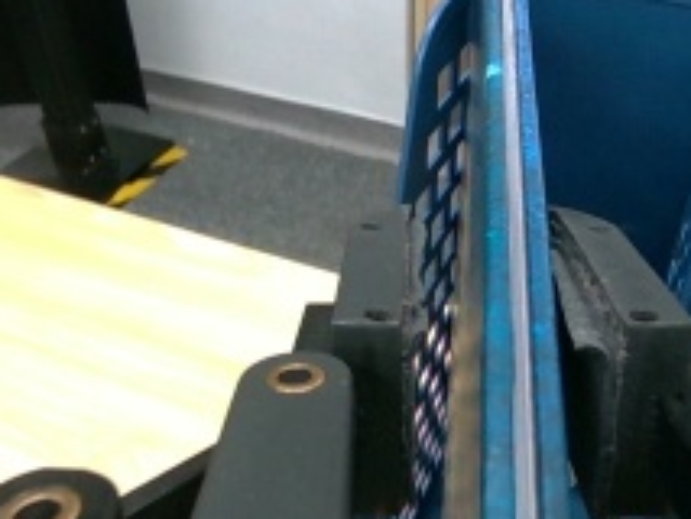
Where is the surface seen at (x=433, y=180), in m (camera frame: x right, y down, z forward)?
(0.027, -0.024, 0.212)

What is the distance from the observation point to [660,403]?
0.236 feet

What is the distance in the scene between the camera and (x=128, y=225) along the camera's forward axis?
57.2cm

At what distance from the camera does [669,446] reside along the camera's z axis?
0.07 metres

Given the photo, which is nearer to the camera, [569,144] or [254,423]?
[254,423]

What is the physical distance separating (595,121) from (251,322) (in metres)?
0.29

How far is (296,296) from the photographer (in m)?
0.50

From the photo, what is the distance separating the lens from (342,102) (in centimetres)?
168.7

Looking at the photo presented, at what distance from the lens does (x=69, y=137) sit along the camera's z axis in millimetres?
1625

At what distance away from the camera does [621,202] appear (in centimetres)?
27.5

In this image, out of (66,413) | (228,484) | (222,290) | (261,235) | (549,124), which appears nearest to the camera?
(228,484)

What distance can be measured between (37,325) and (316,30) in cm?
123.8

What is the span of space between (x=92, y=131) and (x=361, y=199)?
639mm

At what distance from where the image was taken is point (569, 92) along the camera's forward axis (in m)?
0.26

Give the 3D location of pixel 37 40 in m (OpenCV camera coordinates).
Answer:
(-0.623, -0.449, 1.477)

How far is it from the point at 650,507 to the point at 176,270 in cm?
48.0

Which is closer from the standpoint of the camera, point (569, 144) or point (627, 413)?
point (627, 413)

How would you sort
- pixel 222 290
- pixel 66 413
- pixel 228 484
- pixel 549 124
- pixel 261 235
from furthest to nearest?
pixel 261 235 > pixel 222 290 > pixel 66 413 > pixel 549 124 > pixel 228 484

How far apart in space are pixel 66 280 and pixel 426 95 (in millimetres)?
403

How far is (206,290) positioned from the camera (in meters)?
0.51

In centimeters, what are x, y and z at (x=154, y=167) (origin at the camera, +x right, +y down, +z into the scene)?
(-44.4, -22.0, 170.0)

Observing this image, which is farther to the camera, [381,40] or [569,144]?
[381,40]

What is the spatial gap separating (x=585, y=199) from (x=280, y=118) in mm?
1569
